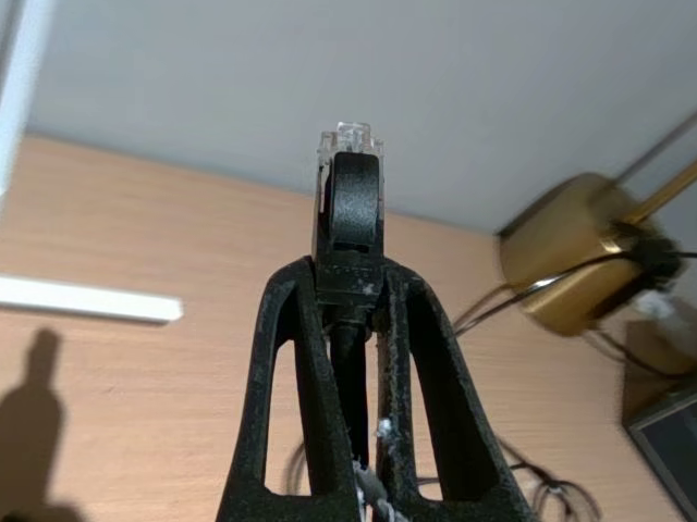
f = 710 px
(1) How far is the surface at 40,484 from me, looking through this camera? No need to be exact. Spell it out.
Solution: thirty-four centimetres
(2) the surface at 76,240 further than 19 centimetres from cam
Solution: yes
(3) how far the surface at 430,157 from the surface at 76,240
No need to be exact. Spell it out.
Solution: twenty-nine centimetres
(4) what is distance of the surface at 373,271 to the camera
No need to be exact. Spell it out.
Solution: eleven centimetres
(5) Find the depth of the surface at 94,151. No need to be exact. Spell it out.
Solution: fifty centimetres
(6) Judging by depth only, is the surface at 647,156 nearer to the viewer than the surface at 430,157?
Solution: no
